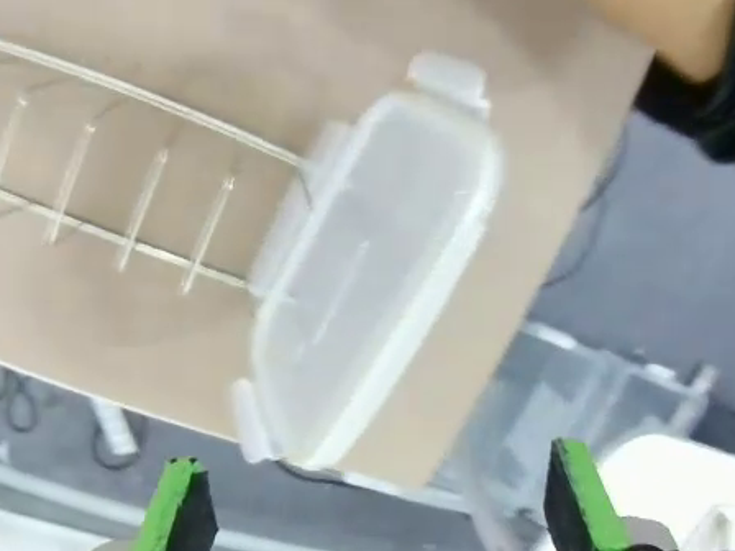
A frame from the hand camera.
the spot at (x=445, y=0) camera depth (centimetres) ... 35.6
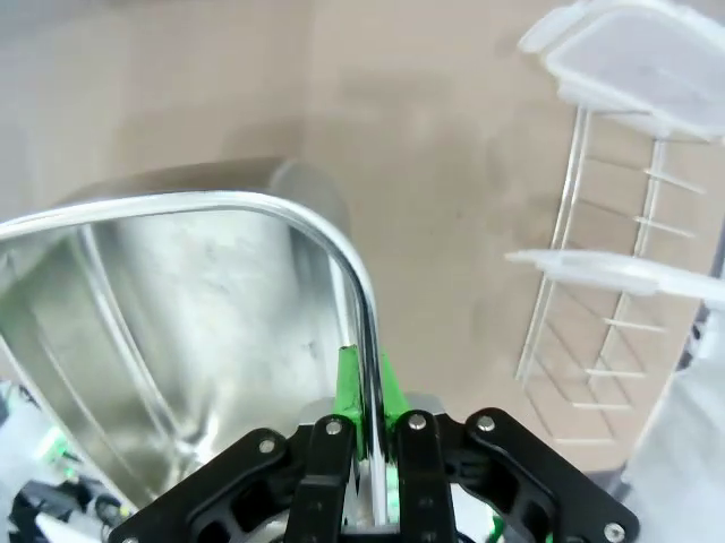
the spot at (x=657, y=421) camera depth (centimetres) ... 131.4
